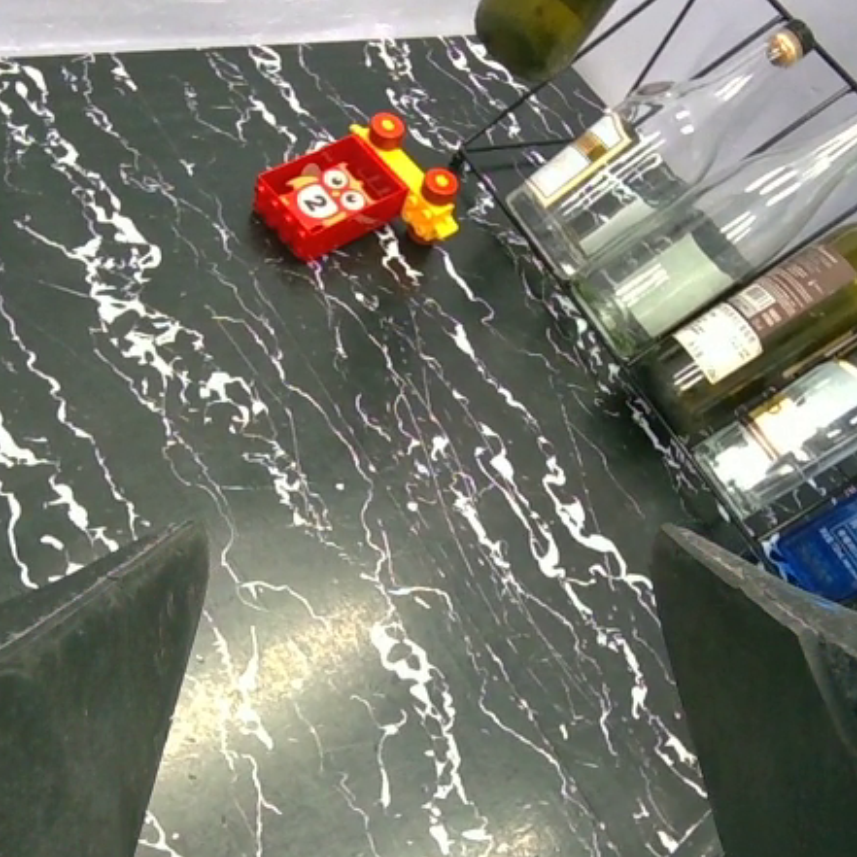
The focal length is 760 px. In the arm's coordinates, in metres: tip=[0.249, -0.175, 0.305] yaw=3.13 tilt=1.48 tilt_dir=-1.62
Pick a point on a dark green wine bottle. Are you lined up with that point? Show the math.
Dark green wine bottle: pixel (533, 20)
Going straight down, the gripper lands at: (213, 792)
Offset right in the picture: about 0.098 m
Offset up in the picture: about 0.429 m
Picture right, in the arm's axes = (cos(yaw), sin(yaw)) = (cos(3.13), sin(3.13)) = (-1.000, 0.012)
Picture up, in the arm's axes = (-sin(yaw), cos(yaw)) = (-0.012, -1.000)
Move = offset right * picture right + offset up * picture up = 0.098 * (-1.000, 0.012) + 0.429 * (-0.012, -1.000) = (-0.103, -0.428) m
New position = tip + move = (0.249, -0.175) + (-0.103, -0.428) = (0.146, -0.603) m
Length of the move = sqrt((-0.103)^2 + (-0.428)^2) = 0.440 m
Lined up (within 0.02 m)? 0.440 >= 0.02, so no
